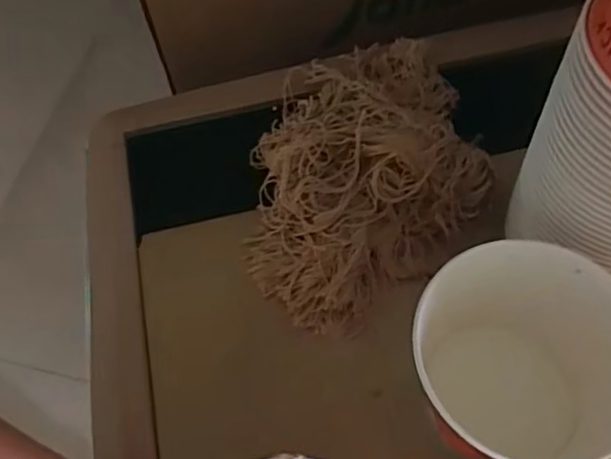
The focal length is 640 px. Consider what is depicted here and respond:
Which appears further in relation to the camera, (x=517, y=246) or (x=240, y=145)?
(x=240, y=145)

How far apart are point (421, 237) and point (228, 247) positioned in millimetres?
193

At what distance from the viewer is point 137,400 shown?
60.1cm

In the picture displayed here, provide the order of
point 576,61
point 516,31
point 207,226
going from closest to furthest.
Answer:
1. point 576,61
2. point 207,226
3. point 516,31

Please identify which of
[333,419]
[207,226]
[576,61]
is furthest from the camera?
[207,226]

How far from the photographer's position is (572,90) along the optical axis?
0.479 m

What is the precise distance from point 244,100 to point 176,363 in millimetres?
313

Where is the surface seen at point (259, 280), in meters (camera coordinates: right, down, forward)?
(-0.044, 0.049, 0.615)

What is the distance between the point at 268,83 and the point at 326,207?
0.714ft

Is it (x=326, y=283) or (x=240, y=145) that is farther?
(x=240, y=145)

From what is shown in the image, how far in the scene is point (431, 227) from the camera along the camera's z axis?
61.2cm

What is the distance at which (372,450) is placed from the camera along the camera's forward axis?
559 mm

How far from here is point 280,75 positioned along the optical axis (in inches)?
29.87

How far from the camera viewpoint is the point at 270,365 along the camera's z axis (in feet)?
1.941

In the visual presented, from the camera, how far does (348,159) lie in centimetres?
60.9

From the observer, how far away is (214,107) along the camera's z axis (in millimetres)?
738

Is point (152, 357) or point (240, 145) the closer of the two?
point (152, 357)

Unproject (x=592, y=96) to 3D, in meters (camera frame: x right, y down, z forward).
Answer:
(0.210, -0.097, 0.464)

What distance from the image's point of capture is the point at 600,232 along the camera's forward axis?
53.8 cm

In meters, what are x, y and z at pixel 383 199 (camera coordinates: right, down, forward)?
(0.073, -0.028, 0.598)

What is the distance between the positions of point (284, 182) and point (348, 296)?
12.8 centimetres

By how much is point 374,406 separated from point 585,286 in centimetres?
20.9

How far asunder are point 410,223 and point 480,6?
1.387ft
